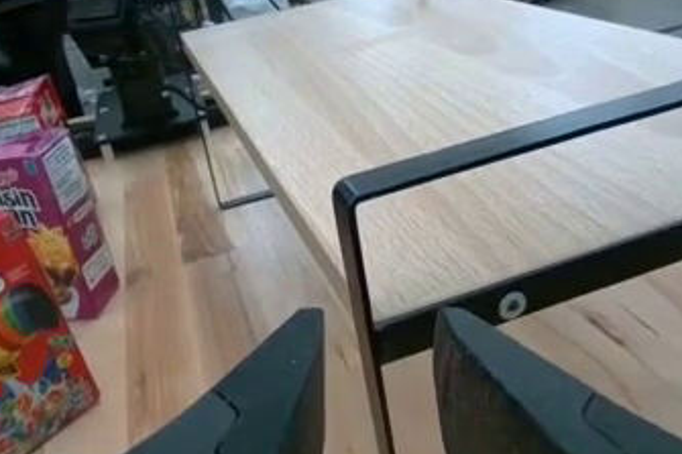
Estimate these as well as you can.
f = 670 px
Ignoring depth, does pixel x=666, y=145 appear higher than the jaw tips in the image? yes
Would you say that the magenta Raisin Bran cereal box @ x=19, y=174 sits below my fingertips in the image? no
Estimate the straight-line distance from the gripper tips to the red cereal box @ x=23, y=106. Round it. 42 centimeters
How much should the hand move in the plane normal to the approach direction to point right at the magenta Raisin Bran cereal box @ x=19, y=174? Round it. left by 19 centimeters / down by 5 centimeters
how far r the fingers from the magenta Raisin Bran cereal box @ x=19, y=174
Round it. 35 centimeters
